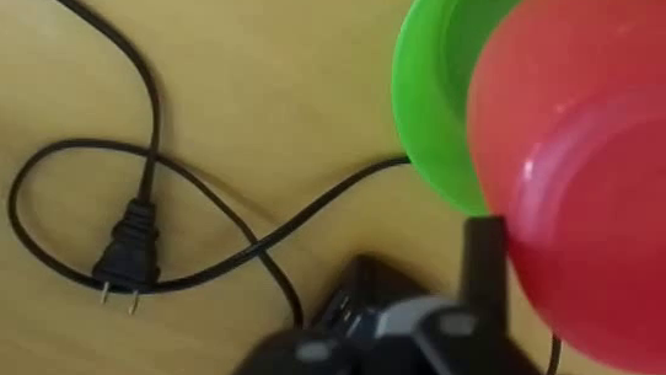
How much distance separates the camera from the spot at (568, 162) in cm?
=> 13.6
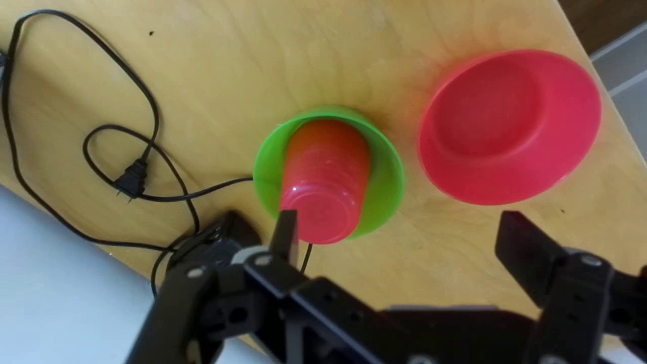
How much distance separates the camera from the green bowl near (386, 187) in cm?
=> 30.8
